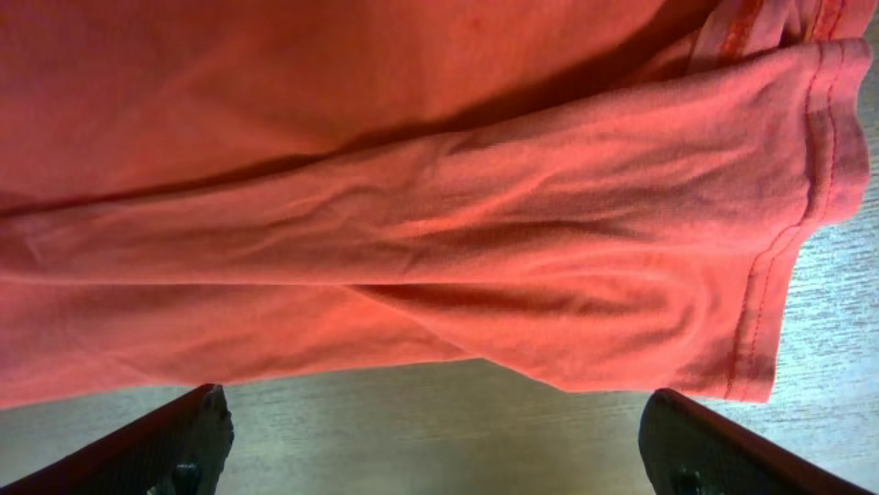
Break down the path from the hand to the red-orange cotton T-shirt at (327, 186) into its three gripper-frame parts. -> 4.8 cm left, then 1.3 cm up, then 11.7 cm forward
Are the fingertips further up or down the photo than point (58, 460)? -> up
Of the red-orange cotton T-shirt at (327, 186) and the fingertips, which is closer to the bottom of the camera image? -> the fingertips
